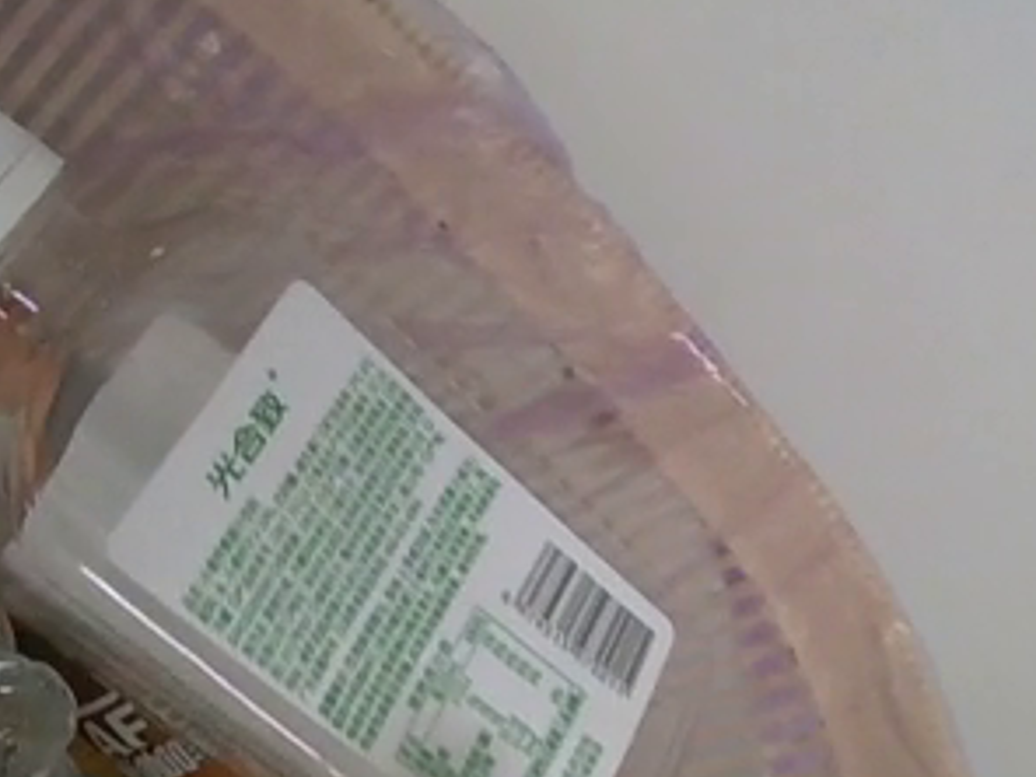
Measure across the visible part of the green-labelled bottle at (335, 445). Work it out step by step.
Physical size ~ 8.9 cm
Endpoints: (71, 652), (504, 313)
Size in the image = sqrt((504 - 71)**2 + (652 - 313)**2) = 550 px
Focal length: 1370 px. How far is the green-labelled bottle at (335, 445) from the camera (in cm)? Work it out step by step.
Depth = focal length * physical size / size in the image = 1370 * 8.9 / 550 = 22.2 cm
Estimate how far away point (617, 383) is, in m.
0.236
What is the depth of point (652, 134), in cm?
51.3
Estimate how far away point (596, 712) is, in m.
0.224
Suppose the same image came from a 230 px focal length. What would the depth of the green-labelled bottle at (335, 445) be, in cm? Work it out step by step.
Depth = focal length * physical size / size in the image = 230 * 8.9 / 550 = 3.7 cm
